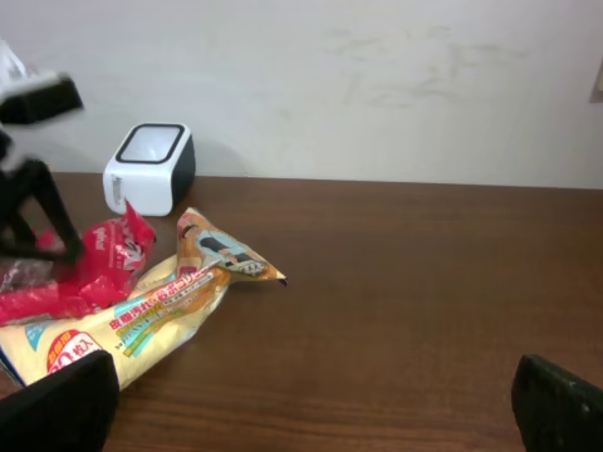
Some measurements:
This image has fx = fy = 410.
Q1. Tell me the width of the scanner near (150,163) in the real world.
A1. approx. 0.117m

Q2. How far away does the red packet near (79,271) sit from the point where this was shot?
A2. approx. 0.323m

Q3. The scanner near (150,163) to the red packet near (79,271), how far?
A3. approx. 0.215m

